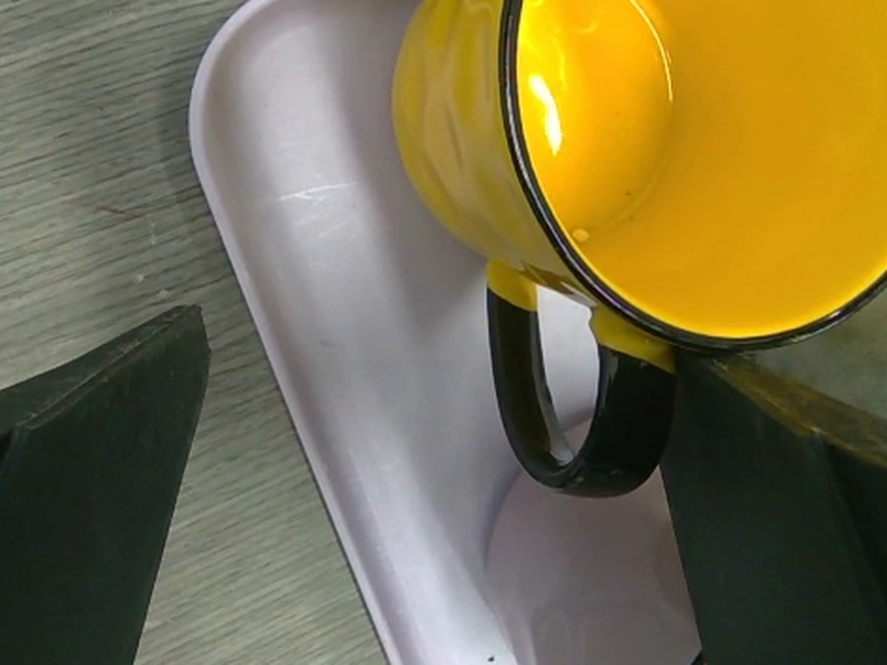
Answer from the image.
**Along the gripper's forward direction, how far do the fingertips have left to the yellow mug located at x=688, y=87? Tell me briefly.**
65 millimeters.

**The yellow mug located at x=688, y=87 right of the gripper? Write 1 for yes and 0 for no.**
1

